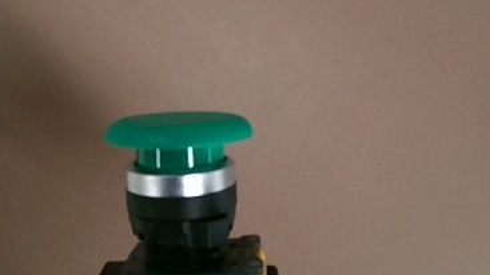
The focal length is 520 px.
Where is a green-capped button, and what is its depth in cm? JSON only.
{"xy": [172, 142], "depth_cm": 11.9}
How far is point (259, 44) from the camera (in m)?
0.387
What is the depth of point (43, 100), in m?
0.368
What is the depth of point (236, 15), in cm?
38.2
